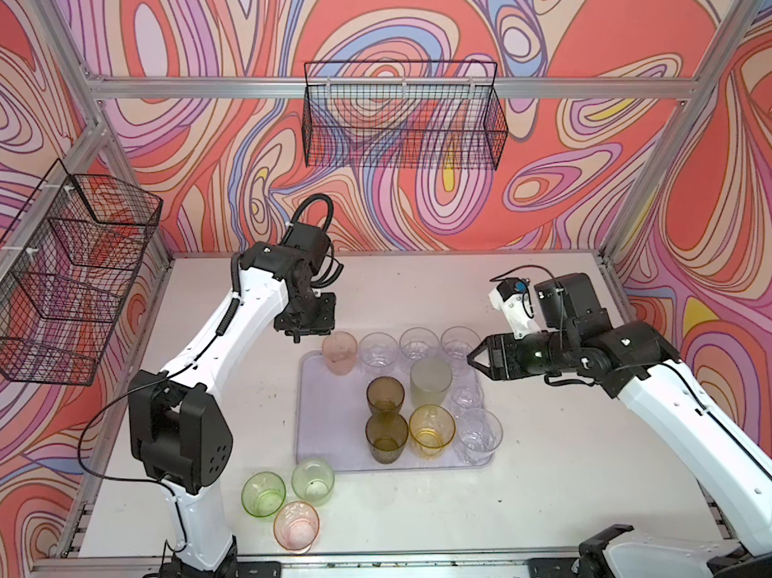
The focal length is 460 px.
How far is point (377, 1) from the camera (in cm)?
82.9
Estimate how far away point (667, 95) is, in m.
0.92
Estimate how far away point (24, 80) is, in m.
0.77
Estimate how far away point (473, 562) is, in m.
0.79
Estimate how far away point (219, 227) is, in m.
1.20
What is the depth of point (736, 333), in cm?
83.8
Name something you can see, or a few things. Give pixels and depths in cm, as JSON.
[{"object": "clear glass", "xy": [417, 343], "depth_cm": 99.9}, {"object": "green glass", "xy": [264, 493], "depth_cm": 83.8}, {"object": "pale green glass front", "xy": [432, 377], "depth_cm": 87.5}, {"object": "small clear glass", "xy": [467, 396], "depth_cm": 93.1}, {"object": "clear glass", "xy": [479, 433], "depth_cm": 91.5}, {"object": "pink glass", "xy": [296, 526], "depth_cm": 81.0}]
